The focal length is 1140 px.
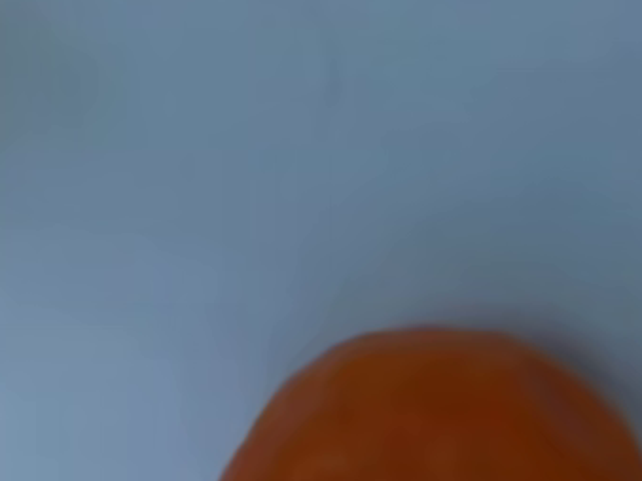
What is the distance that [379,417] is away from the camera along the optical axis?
162 millimetres

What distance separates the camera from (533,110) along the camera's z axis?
0.206 metres

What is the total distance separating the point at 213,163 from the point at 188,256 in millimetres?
18

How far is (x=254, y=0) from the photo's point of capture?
0.213 metres

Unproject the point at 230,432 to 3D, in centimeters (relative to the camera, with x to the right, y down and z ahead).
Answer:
(-1.7, 3.7, 21.7)

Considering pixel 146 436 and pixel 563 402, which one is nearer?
pixel 563 402

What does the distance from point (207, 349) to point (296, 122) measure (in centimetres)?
4.6

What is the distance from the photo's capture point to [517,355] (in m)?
0.185

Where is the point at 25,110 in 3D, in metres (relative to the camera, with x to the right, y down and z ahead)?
(-0.056, -0.025, 0.221)

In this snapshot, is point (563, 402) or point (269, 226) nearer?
point (563, 402)

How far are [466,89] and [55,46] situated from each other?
7.8 centimetres

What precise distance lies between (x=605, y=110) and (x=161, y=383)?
9.7cm

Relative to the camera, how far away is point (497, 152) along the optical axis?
208 millimetres

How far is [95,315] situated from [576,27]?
4.12 inches

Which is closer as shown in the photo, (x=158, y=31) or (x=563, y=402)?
(x=563, y=402)

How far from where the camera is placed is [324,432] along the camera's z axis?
0.536 feet

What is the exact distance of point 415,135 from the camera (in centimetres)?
21.0

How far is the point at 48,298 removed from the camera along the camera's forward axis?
0.221 metres

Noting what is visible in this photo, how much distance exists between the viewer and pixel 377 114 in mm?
211

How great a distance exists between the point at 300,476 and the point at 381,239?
62 mm

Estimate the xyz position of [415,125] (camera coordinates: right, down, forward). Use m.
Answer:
(0.017, -0.021, 0.210)
